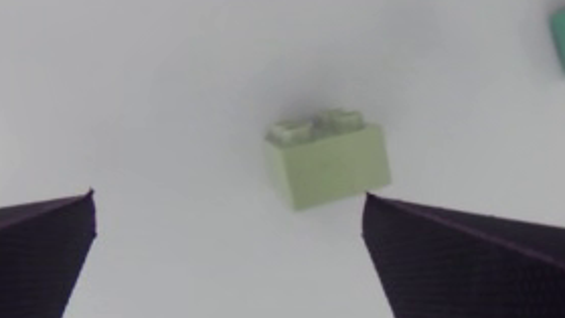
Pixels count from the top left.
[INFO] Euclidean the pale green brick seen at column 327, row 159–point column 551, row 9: 14 cm.
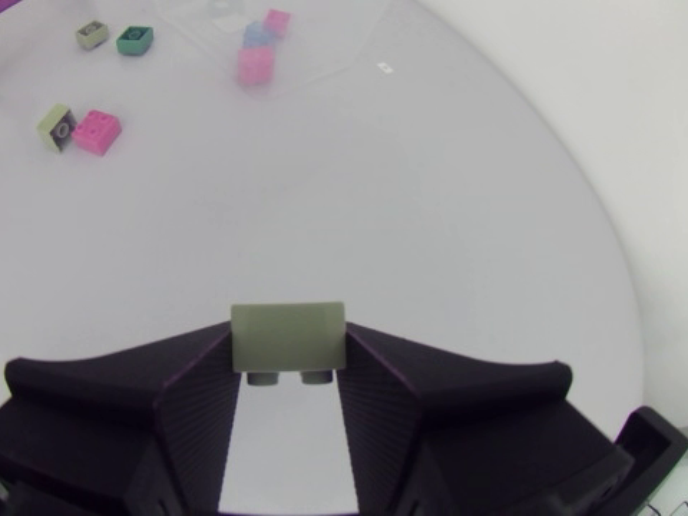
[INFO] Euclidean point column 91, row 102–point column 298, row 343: 31 cm.
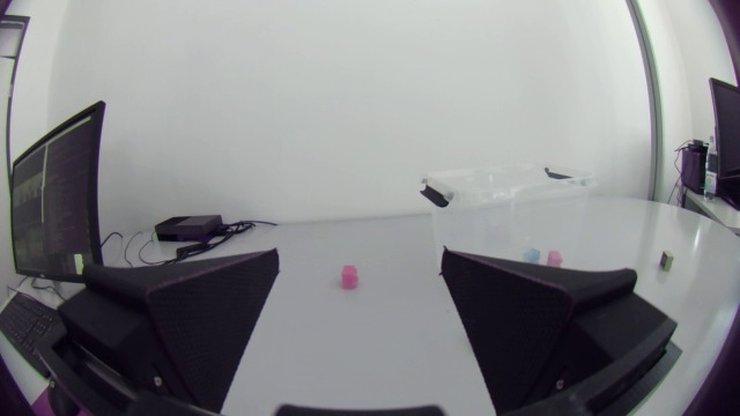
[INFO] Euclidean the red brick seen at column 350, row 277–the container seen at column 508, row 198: 28 cm.
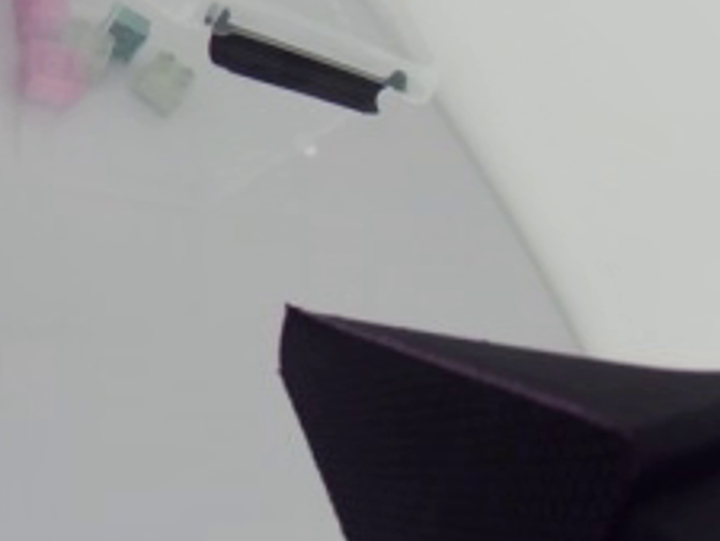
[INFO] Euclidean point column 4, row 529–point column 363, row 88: 27 cm.
